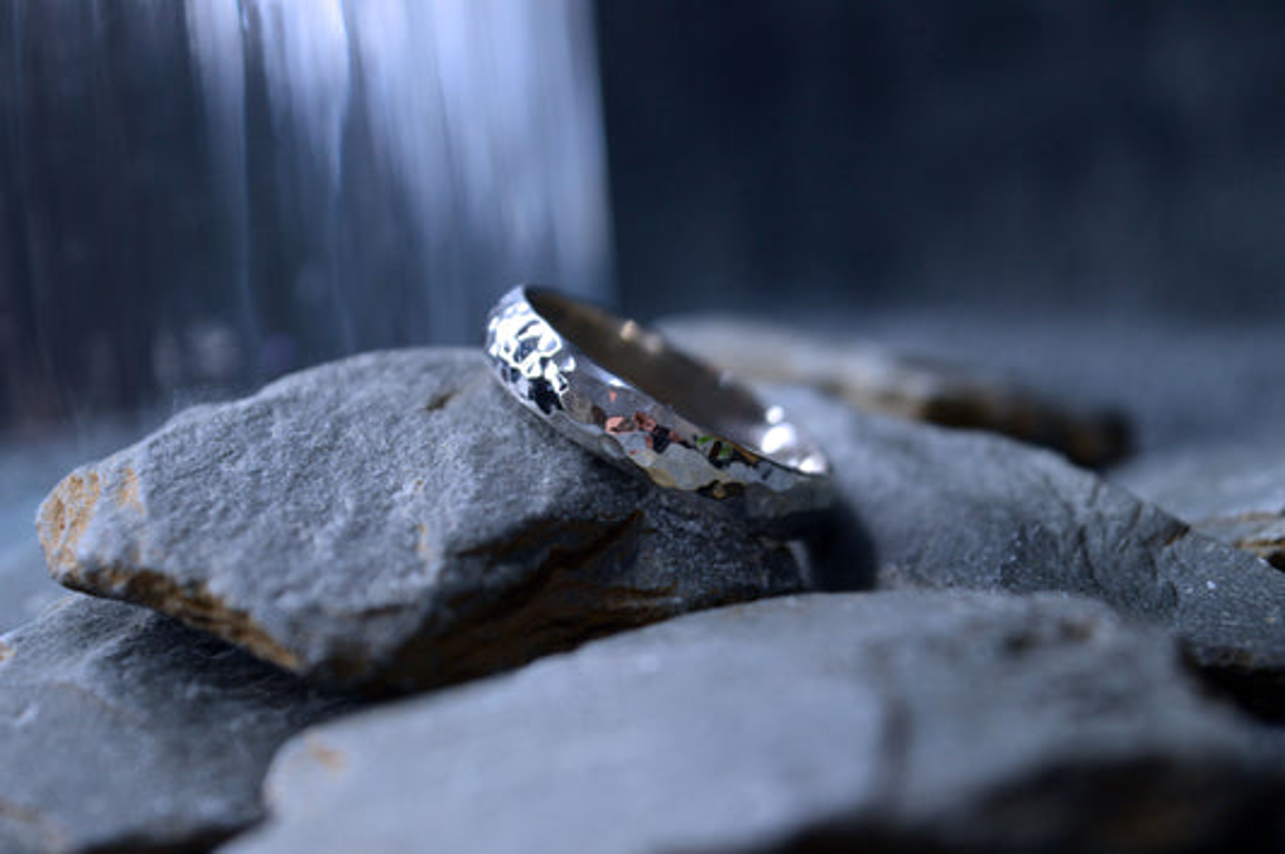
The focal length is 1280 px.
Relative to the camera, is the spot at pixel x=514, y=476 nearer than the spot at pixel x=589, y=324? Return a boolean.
true
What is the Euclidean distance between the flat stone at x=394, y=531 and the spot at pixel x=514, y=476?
Straight-line distance, the flat stone at x=394, y=531 to the spot at pixel x=514, y=476: 0.3 in.
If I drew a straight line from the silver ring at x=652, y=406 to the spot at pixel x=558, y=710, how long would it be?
A straight line from the silver ring at x=652, y=406 to the spot at pixel x=558, y=710 would be 0.8 in long.
